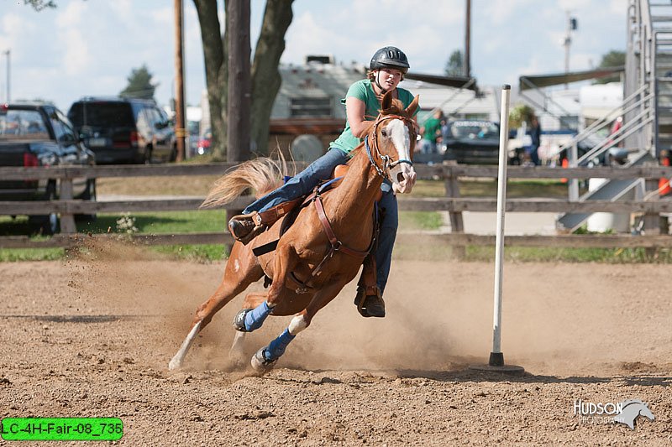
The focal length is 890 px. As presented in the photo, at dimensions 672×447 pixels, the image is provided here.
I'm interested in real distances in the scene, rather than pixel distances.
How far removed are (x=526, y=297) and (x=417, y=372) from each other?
3.61 m

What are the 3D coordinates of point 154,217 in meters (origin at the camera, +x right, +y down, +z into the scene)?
(-3.47, -0.11, 17.08)

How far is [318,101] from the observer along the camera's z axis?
30188 millimetres

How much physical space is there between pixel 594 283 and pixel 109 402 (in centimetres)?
716

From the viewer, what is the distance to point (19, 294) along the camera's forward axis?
10000 mm

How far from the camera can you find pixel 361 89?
6137 mm

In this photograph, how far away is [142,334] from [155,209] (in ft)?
14.8

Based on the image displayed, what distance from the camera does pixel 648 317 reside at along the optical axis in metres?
8.89

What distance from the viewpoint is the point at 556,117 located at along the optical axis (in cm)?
2466

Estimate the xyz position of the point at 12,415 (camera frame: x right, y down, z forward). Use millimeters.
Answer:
(-1846, 1096, 5074)

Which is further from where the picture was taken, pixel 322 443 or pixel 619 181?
pixel 619 181

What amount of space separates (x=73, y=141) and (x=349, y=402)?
11.8m

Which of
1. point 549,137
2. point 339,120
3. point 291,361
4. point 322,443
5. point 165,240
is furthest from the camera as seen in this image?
point 549,137

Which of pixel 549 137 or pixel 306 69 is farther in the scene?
pixel 549 137

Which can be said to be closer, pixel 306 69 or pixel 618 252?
pixel 618 252

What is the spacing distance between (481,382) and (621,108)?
13330mm

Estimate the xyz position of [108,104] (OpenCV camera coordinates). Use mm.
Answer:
(-6644, -3488, 26031)

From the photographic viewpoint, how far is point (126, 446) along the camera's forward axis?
457 centimetres

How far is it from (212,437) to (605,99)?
36779mm

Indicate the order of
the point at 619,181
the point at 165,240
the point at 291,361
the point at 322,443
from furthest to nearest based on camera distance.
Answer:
1. the point at 619,181
2. the point at 165,240
3. the point at 291,361
4. the point at 322,443

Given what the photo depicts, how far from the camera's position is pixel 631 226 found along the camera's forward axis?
15.0 meters

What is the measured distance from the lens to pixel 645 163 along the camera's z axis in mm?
15570

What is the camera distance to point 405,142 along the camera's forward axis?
5.31 metres
